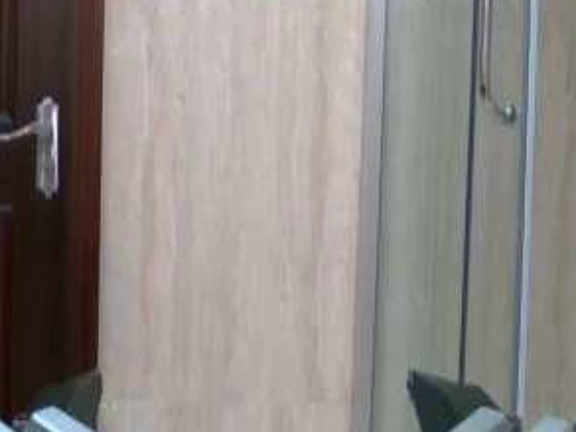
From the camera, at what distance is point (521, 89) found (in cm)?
83.8

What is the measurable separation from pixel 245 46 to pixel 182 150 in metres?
0.193

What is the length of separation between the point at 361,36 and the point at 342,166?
196 millimetres

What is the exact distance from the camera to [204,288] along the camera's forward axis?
1.224 meters

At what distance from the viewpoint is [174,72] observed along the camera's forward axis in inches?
46.84

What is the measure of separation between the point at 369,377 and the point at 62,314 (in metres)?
0.593

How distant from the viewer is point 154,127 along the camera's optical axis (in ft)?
3.896

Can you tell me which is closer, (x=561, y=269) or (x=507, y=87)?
(x=507, y=87)

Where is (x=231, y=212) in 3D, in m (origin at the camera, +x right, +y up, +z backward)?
(-0.111, 0.008, -1.228)

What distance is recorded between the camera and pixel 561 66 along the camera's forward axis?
136.4cm

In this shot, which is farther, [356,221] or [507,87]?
[356,221]

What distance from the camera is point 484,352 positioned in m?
0.888

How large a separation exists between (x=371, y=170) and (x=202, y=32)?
1.262ft

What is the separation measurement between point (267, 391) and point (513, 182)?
1.963 feet

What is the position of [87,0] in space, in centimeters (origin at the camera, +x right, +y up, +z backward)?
(-36.9, 29.8, -113.2)

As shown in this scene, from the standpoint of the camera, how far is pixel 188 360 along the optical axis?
4.017 feet

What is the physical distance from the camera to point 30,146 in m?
1.227

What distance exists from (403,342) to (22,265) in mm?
753

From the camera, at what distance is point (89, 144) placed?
1144 millimetres

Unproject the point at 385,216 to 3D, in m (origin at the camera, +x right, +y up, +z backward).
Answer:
(0.186, 0.002, -1.271)

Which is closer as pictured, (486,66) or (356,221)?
(486,66)
